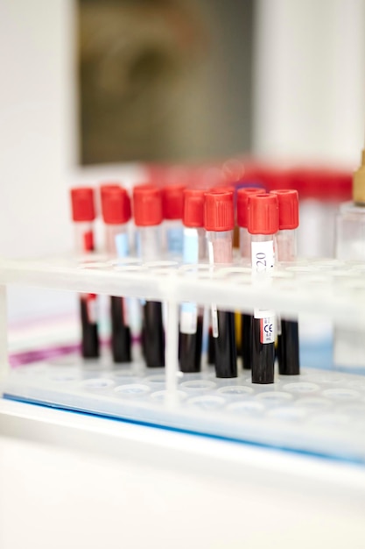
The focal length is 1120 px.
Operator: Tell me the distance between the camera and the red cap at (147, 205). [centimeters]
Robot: About 64.3 centimetres.
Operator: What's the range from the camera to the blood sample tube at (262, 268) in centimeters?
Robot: About 58.2 centimetres.
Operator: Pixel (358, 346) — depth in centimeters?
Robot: About 61.6 centimetres.
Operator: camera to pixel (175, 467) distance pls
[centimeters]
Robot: About 54.4 centimetres.
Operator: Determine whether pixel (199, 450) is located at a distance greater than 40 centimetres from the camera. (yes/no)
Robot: Yes.
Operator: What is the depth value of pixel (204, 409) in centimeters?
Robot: About 56.6 centimetres.
